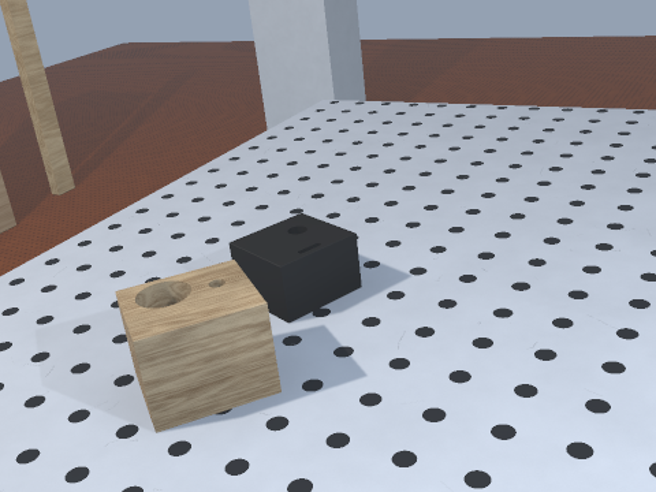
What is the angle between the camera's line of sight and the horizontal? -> 25 deg
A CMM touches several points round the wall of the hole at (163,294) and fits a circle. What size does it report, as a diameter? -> 1.5 inches
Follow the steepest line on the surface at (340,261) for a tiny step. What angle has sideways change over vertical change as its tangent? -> 0 deg
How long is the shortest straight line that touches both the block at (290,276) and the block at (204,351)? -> 1.4 inches
